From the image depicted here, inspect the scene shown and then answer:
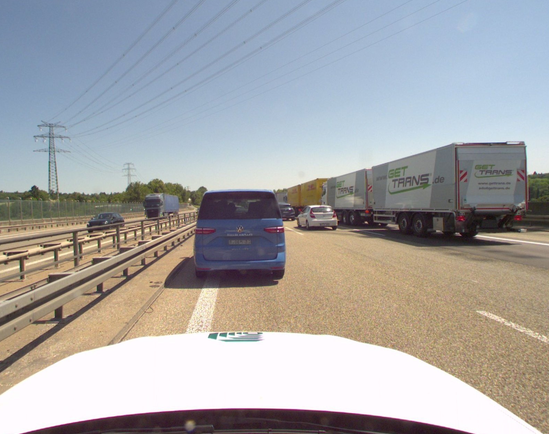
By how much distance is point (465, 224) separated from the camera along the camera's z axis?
13.4 metres

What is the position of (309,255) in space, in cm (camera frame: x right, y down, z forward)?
(96, 113, 1020)

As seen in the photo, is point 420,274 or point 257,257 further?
point 420,274

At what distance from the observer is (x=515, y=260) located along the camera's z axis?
9358 mm

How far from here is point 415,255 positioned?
10.2 metres

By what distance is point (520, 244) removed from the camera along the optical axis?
13077 mm

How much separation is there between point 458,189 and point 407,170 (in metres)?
3.60

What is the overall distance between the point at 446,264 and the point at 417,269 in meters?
1.07

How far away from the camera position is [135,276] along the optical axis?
21.9 ft

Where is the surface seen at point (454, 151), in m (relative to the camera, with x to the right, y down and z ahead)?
(6.48, -2.38, 13.24)

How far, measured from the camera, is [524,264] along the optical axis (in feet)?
29.5

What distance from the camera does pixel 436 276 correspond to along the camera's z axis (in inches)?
293

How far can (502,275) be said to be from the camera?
24.8 ft

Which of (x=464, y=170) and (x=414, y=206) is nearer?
(x=464, y=170)

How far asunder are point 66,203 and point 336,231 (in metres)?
40.8

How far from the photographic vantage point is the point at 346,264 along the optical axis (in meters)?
8.76

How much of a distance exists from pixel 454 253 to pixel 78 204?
167ft

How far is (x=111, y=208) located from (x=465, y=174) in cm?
6168

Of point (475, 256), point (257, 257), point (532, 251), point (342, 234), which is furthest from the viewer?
point (342, 234)

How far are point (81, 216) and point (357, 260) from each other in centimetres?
5061

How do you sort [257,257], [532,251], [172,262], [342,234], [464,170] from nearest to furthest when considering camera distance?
1. [257,257]
2. [172,262]
3. [532,251]
4. [464,170]
5. [342,234]

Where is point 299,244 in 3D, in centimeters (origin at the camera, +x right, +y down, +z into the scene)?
(88, 102, 1317)

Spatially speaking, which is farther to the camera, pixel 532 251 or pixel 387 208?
pixel 387 208
